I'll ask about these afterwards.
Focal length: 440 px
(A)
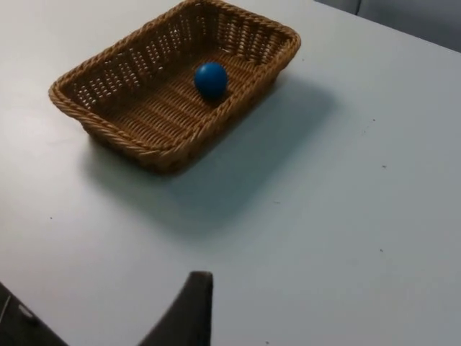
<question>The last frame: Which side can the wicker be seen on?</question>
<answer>left</answer>
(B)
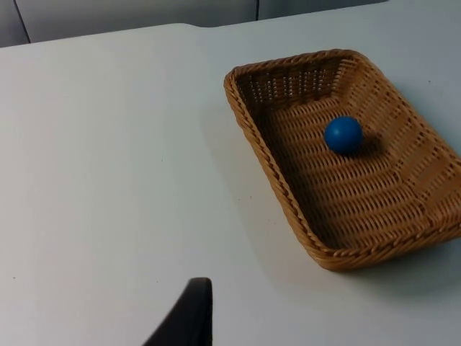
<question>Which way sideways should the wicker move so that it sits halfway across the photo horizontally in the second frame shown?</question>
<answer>left</answer>
